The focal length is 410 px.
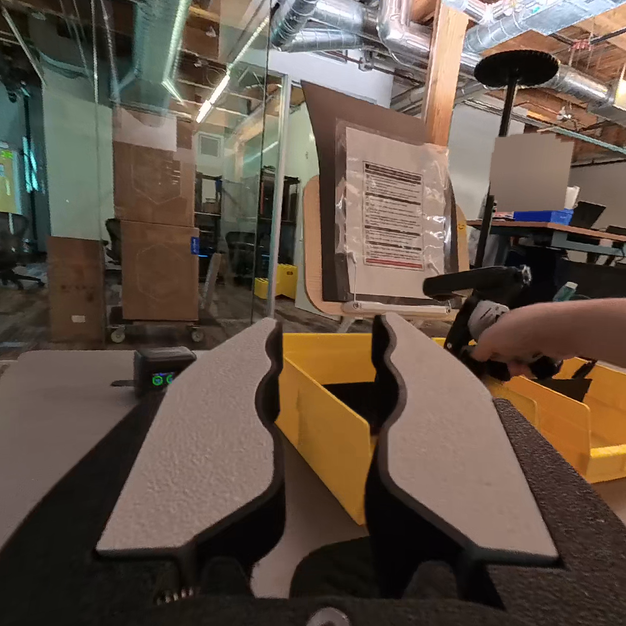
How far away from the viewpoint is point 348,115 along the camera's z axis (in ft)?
2.59

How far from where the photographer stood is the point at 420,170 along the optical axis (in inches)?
30.02

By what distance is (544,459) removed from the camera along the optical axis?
73 millimetres

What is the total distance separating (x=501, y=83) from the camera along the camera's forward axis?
2303 mm

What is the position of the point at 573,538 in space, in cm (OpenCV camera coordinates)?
(4.1, 3.6, 6.0)

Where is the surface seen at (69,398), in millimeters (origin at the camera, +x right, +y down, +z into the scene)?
(-309, 113, 533)

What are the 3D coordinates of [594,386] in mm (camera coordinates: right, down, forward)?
(433, 116, 596)

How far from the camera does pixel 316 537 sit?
0.32 meters

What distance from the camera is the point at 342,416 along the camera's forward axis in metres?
0.35

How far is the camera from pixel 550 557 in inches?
2.25

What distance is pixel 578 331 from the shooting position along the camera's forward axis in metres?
0.36

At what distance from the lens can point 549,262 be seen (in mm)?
3341
